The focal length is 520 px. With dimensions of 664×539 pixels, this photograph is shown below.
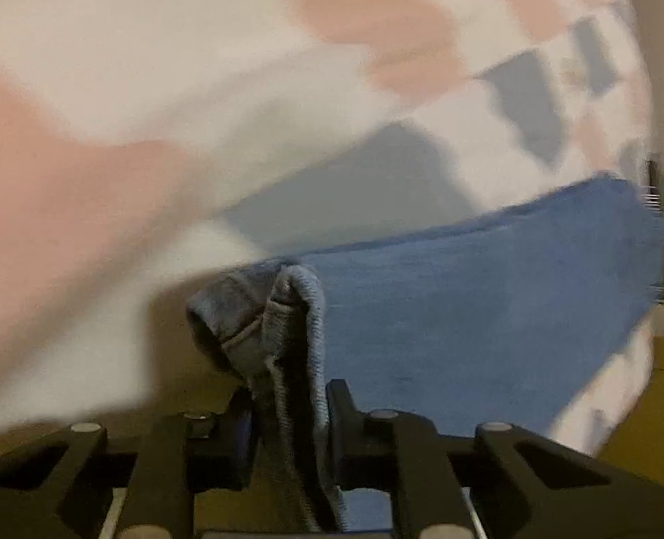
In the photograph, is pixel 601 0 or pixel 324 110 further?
pixel 601 0

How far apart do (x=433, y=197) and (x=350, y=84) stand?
0.253 ft

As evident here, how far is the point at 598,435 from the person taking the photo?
2.092 feet

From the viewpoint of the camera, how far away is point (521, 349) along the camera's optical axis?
0.335 metres

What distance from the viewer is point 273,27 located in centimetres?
17.1

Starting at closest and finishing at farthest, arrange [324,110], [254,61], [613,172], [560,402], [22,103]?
[22,103] → [254,61] → [324,110] → [560,402] → [613,172]

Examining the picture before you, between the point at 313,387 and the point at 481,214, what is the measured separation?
0.211 metres

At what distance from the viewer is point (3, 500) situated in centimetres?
6.2

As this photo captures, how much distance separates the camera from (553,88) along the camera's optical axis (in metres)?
0.465

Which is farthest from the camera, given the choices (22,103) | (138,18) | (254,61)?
(254,61)

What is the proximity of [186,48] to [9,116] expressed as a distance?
0.194ft

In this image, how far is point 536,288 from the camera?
359mm

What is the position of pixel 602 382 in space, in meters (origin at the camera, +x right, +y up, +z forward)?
(0.375, -0.155, 0.625)

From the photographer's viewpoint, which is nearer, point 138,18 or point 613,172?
point 138,18

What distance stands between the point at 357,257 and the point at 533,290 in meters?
0.213

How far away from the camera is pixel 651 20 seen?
5.734ft

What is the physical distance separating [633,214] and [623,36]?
1.201ft

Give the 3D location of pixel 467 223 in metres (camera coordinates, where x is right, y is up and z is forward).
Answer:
(0.075, 0.025, 0.276)

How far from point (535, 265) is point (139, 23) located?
0.315 metres

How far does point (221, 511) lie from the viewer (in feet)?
0.449

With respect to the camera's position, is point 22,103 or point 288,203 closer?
point 22,103

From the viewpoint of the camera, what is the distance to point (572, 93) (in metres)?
0.517

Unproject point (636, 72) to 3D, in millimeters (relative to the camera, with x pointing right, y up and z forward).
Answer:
(561, 353, 765)
